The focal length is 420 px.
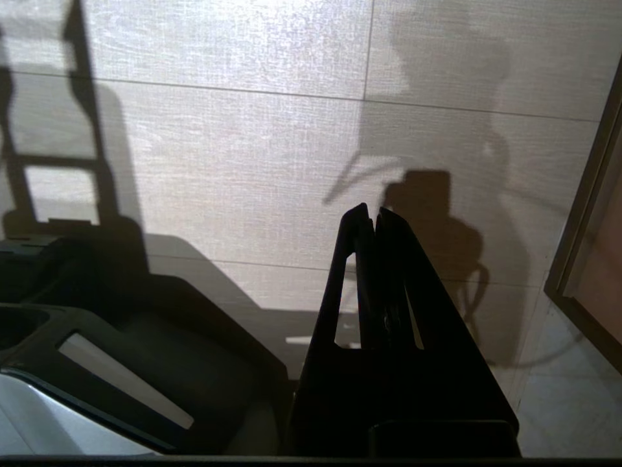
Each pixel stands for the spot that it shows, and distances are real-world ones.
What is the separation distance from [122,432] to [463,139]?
0.40m

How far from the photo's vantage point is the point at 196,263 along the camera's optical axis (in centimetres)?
51.5

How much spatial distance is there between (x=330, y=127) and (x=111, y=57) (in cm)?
22.8

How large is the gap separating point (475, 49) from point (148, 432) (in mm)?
434

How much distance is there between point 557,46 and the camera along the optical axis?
1.281ft

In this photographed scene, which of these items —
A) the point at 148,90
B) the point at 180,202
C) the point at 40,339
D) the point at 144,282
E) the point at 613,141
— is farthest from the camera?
the point at 144,282

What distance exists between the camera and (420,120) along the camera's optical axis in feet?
1.41

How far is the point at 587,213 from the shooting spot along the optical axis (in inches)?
16.37

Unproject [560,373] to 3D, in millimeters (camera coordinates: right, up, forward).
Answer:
(325, -182, 521)

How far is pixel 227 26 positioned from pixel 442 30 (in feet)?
0.68

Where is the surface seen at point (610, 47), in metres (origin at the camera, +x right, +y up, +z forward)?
(0.292, 0.181, 0.385)

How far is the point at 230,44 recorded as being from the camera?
1.377 feet

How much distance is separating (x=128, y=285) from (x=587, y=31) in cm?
57.4

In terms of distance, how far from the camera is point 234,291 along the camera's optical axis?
0.53 metres

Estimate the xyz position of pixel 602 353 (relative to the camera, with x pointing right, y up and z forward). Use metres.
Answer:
(0.271, -0.111, 0.368)

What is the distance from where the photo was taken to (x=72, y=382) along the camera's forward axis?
0.958 ft

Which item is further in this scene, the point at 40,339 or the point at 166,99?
the point at 166,99

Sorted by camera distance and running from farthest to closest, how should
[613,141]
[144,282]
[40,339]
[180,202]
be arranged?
[144,282]
[180,202]
[613,141]
[40,339]

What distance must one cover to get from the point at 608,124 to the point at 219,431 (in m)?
0.47

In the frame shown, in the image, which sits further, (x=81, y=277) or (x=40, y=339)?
(x=81, y=277)

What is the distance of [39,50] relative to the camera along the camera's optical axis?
43.9cm

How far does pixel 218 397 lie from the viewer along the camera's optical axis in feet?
1.33

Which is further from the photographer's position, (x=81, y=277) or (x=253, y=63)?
(x=81, y=277)
